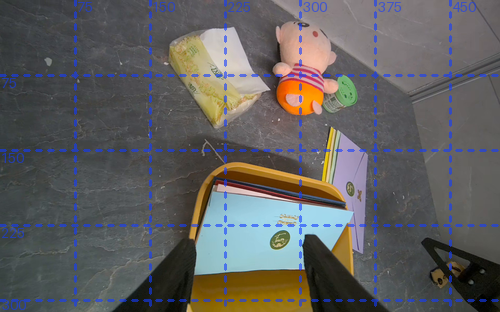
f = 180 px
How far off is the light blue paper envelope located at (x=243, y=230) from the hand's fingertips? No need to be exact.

12 centimeters

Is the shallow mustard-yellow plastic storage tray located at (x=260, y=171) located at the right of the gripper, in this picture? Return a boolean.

True

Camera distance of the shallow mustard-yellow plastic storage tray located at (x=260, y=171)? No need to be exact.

23 centimeters

